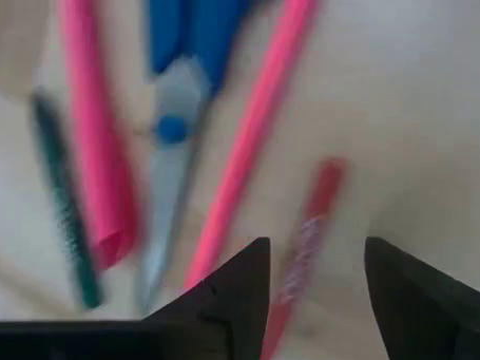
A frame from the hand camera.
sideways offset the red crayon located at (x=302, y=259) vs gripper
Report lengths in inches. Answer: left: 0.2 inches
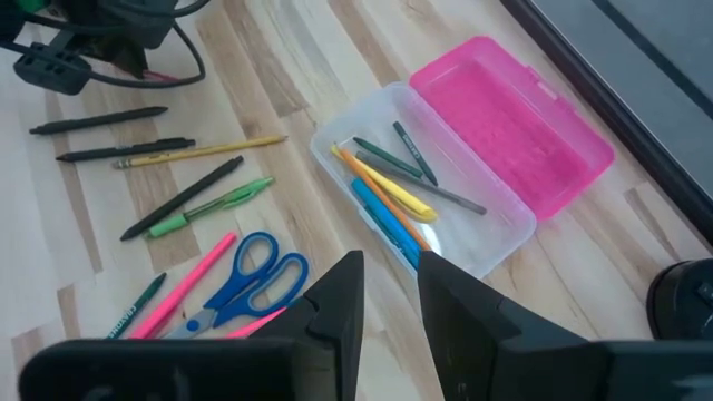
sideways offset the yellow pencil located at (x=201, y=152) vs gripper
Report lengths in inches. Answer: left: 7.2 inches
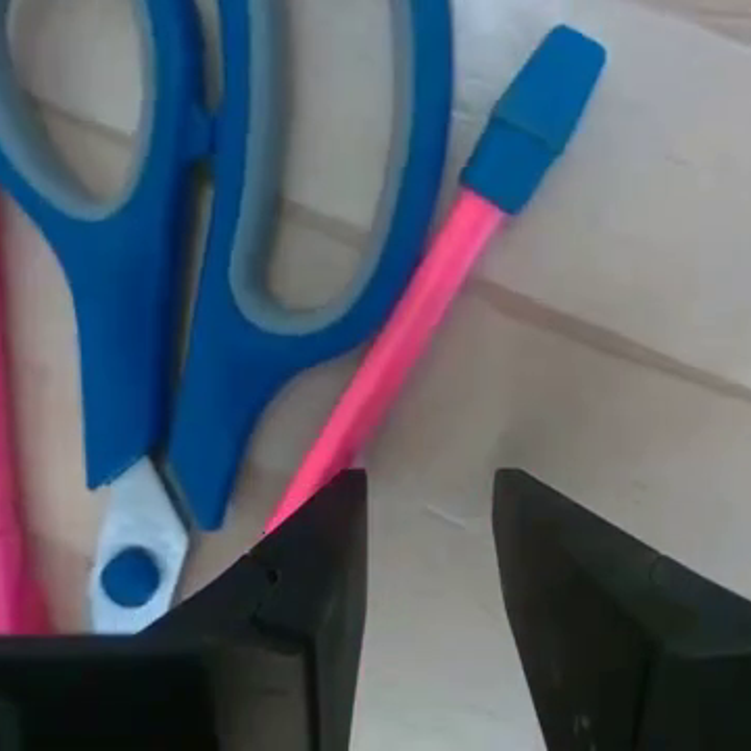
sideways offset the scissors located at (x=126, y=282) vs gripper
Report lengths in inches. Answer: left: 1.9 inches
